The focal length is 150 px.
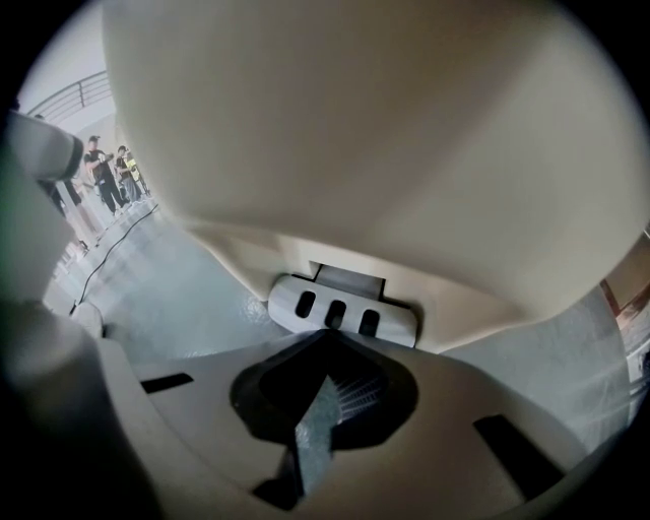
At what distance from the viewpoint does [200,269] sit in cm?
17.7

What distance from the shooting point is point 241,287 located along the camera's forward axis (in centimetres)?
16.2

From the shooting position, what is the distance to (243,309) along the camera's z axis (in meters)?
0.154

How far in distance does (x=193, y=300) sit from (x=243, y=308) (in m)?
0.081

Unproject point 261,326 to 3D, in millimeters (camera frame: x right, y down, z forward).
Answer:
(-68, 74, 146)

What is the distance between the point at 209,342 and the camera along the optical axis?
0.463 ft

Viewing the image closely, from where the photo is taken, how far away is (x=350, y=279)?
13.0 cm

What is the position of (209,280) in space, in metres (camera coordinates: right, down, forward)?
(-0.150, 0.031, 0.169)

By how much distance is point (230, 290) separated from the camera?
16.2cm

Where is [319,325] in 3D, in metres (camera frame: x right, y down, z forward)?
(-0.006, 0.058, 0.122)

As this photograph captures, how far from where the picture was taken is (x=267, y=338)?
14.2cm

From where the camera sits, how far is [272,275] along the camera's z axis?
13.7 centimetres

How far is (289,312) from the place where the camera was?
0.129 meters
